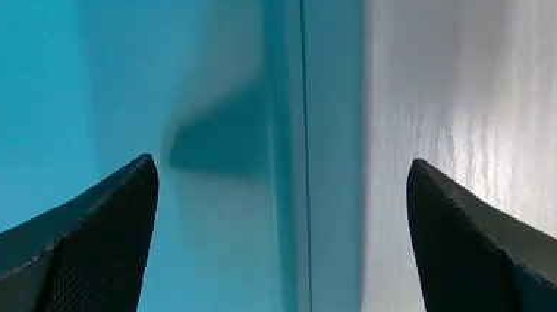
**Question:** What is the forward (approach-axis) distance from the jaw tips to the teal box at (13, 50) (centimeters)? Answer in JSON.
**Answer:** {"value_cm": 3.6}

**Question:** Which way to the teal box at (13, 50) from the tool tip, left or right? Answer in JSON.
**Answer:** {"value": "left"}

